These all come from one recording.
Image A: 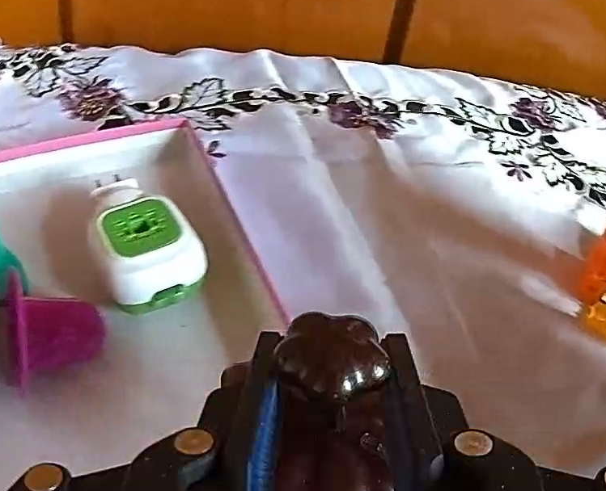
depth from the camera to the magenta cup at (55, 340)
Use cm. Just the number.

19.7

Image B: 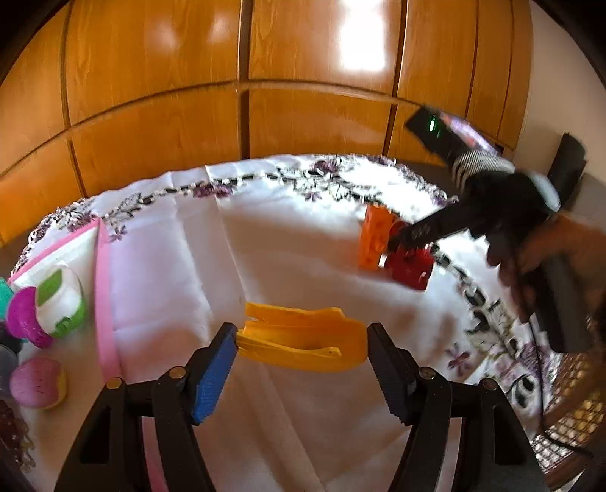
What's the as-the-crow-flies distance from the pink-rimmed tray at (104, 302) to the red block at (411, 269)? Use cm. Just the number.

28.4

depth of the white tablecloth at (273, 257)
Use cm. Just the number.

22.0

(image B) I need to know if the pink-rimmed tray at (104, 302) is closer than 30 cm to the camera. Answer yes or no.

Yes.

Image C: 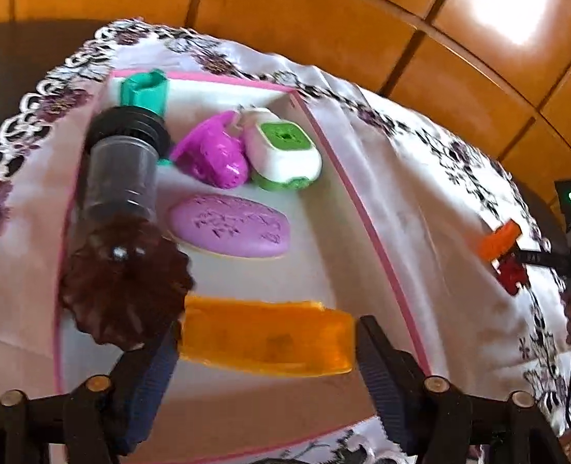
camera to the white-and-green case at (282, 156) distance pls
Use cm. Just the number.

21.1

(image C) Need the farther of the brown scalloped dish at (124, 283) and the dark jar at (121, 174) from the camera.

dark jar

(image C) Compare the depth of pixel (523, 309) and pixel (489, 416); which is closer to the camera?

pixel (489, 416)

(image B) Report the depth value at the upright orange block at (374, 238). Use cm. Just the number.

20.0

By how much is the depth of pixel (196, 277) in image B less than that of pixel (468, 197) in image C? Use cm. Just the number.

22.9

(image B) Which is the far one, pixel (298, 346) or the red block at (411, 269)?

red block at (411, 269)

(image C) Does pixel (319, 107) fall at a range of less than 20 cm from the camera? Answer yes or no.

No.

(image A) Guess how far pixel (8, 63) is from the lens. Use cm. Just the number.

41.9

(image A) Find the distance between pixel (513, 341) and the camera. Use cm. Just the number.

27.5

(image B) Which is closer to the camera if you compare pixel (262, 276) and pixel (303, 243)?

pixel (262, 276)

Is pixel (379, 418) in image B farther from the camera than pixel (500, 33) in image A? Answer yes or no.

No.

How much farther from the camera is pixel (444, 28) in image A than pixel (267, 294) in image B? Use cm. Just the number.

35.7

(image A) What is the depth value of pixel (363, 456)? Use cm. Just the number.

10.7

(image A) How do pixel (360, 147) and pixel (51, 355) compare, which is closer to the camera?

pixel (51, 355)

